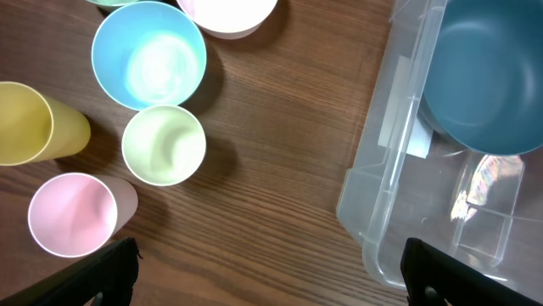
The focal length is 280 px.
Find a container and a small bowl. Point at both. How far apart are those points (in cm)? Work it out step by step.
Container: at (445, 195), depth: about 36.8 cm
Small bowl: at (149, 54), depth: about 33.6 cm
Gap in the image plane: about 42.3 cm
Depth gap = 36.8 - 33.6 = 3.2 cm
Total distance = sqrt(gap in the image plane^2 + depth gap^2) = sqrt(42.3^2 + 3.2^2) = 42.4 cm
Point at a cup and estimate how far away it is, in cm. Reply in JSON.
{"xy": [44, 127], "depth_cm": 32.4}
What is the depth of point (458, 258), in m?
0.368
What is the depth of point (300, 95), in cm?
35.4
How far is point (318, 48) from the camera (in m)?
0.357
